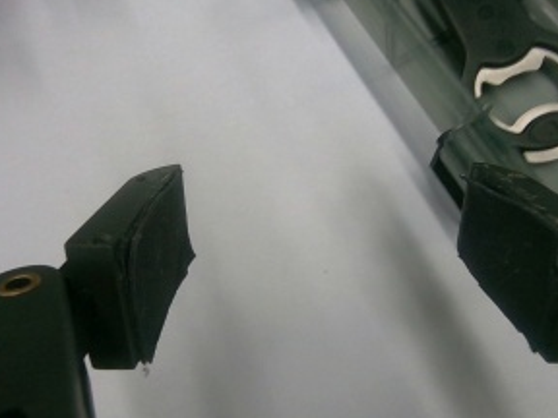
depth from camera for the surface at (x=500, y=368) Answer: about 129 mm
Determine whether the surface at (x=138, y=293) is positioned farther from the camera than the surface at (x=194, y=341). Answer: no
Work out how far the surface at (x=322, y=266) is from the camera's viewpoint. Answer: about 153 mm
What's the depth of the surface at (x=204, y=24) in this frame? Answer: about 201 mm
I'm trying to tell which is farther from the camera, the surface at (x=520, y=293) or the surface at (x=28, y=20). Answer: the surface at (x=28, y=20)
